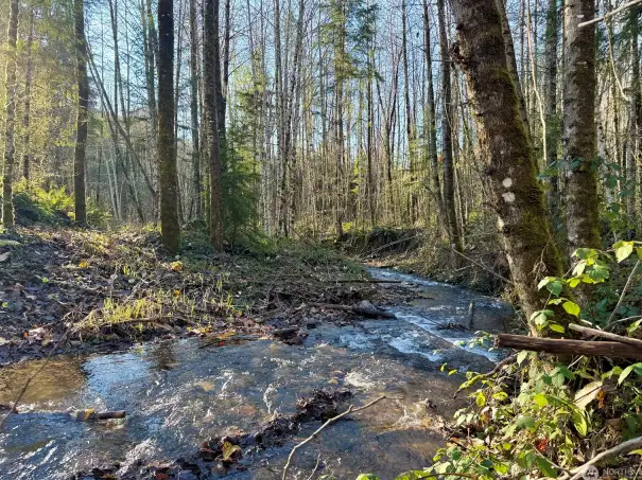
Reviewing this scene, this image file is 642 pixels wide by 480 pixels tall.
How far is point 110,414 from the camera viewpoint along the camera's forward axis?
3.58m

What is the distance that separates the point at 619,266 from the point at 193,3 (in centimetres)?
1467

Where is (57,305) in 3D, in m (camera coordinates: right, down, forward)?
(-3.75, 0.94, 5.98)

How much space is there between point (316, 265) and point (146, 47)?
1108 cm

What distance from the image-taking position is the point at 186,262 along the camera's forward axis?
8965 mm

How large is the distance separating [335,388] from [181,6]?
62.1 feet

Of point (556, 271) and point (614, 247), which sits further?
point (556, 271)

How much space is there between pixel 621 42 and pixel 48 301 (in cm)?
1017

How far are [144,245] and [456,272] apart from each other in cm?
776

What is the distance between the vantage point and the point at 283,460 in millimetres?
2986

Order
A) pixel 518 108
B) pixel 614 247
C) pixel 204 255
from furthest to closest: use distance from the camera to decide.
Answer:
pixel 204 255, pixel 518 108, pixel 614 247

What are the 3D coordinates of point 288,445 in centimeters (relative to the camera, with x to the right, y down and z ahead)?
(-25, 157, 319)

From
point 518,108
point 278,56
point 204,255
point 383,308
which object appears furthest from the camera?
point 278,56

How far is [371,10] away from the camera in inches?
715

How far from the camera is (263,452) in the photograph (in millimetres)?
3089

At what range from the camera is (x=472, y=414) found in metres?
2.29

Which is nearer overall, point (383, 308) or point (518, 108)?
point (518, 108)

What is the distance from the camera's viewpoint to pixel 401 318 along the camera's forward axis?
738cm

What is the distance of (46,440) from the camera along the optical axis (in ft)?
10.4

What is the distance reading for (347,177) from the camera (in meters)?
20.8

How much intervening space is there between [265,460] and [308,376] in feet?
5.23

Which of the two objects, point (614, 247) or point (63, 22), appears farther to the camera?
point (63, 22)

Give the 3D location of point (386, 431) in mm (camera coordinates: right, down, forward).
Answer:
(534, 1557, 3377)
